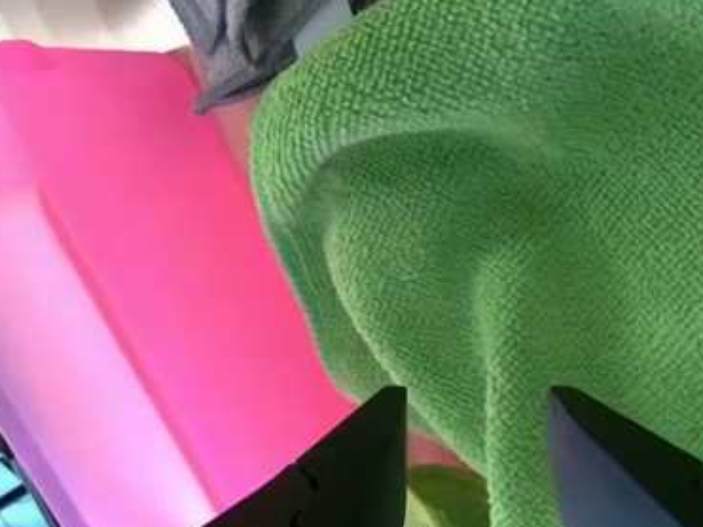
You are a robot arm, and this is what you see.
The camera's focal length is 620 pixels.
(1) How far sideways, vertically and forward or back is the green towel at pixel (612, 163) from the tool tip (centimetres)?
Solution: Travel 3.0 centimetres to the right, 4.0 centimetres up and 4.2 centimetres forward.
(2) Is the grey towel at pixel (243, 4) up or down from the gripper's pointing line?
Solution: For pointing at the grey towel at pixel (243, 4), the required vertical shift in the tool frame is up.
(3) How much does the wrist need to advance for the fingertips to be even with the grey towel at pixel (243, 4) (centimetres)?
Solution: Looks like 8.4 centimetres.
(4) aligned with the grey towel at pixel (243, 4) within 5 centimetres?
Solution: no
